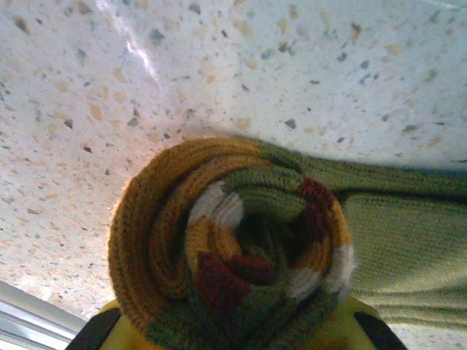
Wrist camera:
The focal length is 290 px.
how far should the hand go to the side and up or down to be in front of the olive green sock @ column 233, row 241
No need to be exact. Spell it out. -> Left: zero inches / up: one inch
